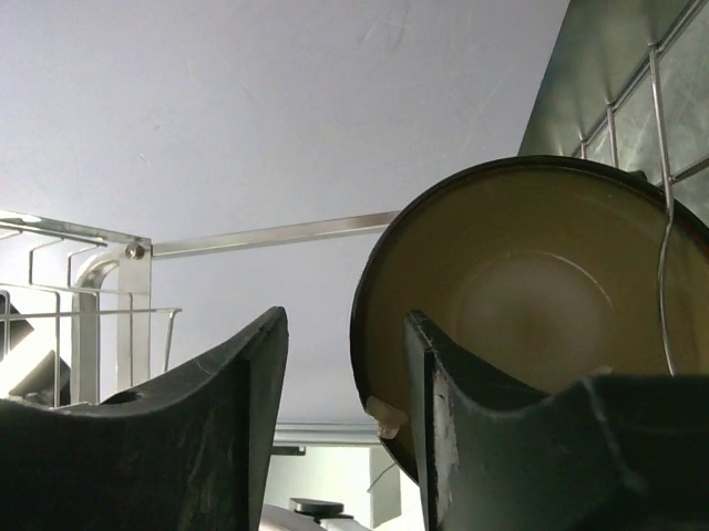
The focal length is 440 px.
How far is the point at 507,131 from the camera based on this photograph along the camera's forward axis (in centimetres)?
40.9

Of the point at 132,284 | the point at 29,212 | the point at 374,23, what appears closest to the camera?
the point at 132,284

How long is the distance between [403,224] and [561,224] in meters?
0.053

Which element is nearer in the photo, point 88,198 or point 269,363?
point 269,363

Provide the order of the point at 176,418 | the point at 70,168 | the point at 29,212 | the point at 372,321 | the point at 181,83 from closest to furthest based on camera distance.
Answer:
the point at 176,418
the point at 372,321
the point at 181,83
the point at 70,168
the point at 29,212

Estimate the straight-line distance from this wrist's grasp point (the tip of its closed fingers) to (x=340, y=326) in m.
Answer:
0.491

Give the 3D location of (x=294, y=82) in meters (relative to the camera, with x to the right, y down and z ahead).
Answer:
(-0.065, -0.170, 0.408)

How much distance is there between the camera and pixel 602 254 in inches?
5.71

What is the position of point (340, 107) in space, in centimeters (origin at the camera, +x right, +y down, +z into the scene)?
(-2.1, -14.9, 41.8)

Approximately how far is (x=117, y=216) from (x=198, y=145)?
0.568 ft

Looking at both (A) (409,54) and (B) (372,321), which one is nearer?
(B) (372,321)

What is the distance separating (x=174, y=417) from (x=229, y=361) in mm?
32

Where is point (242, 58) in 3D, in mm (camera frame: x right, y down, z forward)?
(-112, -189, 401)

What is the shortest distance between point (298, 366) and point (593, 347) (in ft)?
1.995

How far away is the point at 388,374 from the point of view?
0.152 m

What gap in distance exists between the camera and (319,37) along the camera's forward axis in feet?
1.245

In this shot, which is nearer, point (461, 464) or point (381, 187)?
point (461, 464)

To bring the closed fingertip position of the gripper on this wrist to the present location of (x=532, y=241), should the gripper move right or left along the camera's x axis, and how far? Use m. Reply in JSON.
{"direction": "right", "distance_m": 0.062}

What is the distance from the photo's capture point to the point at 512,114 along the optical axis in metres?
0.399

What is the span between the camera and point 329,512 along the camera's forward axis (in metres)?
0.555

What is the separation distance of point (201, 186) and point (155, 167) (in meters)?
0.055

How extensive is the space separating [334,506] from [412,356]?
1.746ft

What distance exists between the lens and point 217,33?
390mm

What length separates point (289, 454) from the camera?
3.492 ft

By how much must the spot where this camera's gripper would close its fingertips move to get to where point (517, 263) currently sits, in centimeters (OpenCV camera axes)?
(5.8, -1.6, 0.4)

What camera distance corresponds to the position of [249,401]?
10.1cm

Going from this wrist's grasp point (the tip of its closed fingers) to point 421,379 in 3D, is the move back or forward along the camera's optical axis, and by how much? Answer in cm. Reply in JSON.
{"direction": "back", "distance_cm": 4.2}
